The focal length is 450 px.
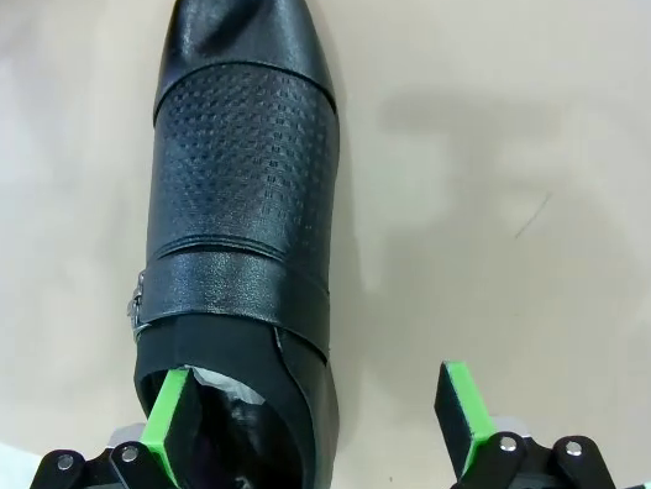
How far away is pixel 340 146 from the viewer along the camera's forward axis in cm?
20.6

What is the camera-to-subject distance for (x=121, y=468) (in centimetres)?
8.6

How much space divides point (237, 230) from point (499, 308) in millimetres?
133

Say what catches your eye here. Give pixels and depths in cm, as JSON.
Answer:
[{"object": "glossy black shoe", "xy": [243, 188], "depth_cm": 15.6}]

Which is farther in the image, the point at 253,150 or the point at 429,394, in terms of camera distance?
the point at 429,394

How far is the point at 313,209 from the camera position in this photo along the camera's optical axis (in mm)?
166

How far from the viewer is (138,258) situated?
0.241m

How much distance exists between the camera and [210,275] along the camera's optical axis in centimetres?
14.4

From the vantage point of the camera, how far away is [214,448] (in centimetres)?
13.5

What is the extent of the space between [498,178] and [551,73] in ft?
0.186

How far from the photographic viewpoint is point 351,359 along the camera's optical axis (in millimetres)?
229

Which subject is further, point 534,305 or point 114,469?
point 534,305

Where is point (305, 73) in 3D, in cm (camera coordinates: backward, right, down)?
(-16.7, -0.7, -6.7)

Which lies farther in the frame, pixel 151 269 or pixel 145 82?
pixel 145 82

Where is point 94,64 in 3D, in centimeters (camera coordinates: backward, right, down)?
(-22.1, -13.3, -10.5)

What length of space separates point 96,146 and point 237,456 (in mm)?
189

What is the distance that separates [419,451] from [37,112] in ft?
1.020

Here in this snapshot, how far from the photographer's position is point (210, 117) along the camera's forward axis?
0.534ft
